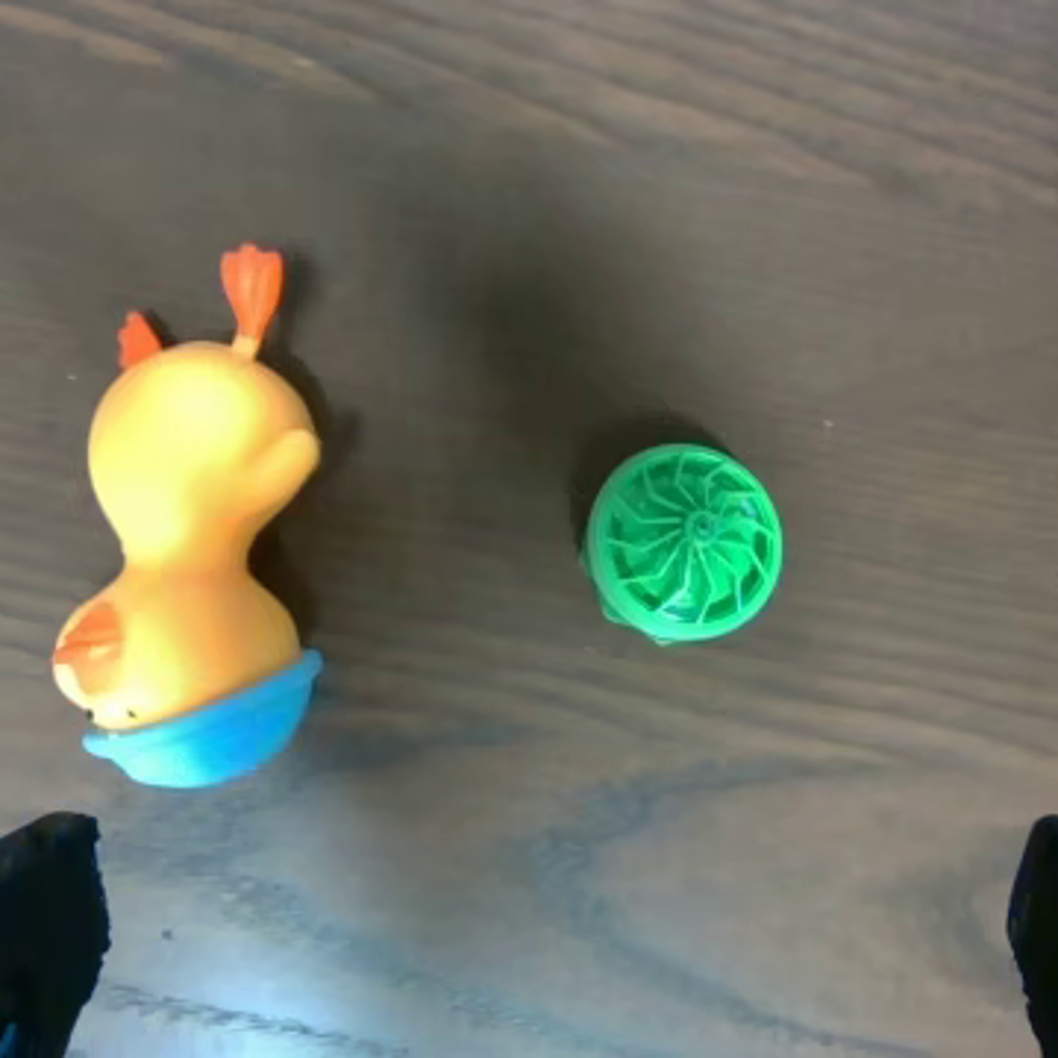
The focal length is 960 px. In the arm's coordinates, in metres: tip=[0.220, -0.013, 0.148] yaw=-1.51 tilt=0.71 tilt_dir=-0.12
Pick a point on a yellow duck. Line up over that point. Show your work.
Yellow duck: at (186, 574)
Where the gripper would land: (445, 801)
Gap right in the picture ~ -0.062 m
Gap up in the picture ~ 0.050 m
Picture right, in the arm's axes = (cos(yaw), sin(yaw)) = (cos(-1.51), sin(-1.51)) = (0.061, -0.998)
Picture up, in the arm's axes = (-sin(yaw), cos(yaw)) = (0.998, 0.061)
Move = gap right * picture right + gap up * picture up = -0.062 * (0.061, -0.998) + 0.050 * (0.998, 0.061) = (0.046, 0.065) m
Goal = tip + move = (0.220, -0.013) + (0.046, 0.065) = (0.266, 0.052) m
Length of the move = sqrt(0.046**2 + 0.065**2) = 0.080 m
Lined up to begin with (within 0.02 m)? 0.080 >= 0.02, so no
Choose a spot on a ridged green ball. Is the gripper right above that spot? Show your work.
Ridged green ball: at (686, 542)
Where the gripper would land: (445, 801)
Gap right in the picture ~ 0.057 m
Gap up in the picture ~ 0.066 m
Picture right, in the arm's axes = (cos(yaw), sin(yaw)) = (cos(-1.51), sin(-1.51)) = (0.061, -0.998)
Picture up, in the arm's axes = (-sin(yaw), cos(yaw)) = (0.998, 0.061)
Move = gap right * picture right + gap up * picture up = 0.057 * (0.061, -0.998) + 0.066 * (0.998, 0.061) = (0.069, -0.053) m
Goal = tip + move = (0.220, -0.013) + (0.069, -0.053) = (0.289, -0.066) m
Length of the move = sqrt(0.069**2 + (-0.053)**2) = 0.087 m
Lined up (within 0.02 m)? 0.087 >= 0.02, so no
